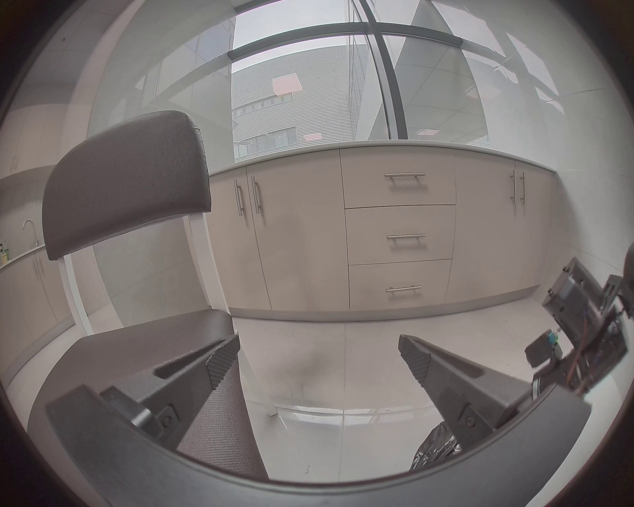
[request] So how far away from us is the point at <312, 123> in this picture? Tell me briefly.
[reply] The point at <312, 123> sits about 110.2cm away.
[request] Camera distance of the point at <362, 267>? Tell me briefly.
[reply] Close to 67.6cm.
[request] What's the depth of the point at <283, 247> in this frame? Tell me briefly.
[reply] 69.8cm.
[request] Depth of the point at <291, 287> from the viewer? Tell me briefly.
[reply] Its depth is about 75.2cm.
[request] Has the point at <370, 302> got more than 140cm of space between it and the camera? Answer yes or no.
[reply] No
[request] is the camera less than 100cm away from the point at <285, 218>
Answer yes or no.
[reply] Yes
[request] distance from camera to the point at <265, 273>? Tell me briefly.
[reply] I'd say 75.0cm.
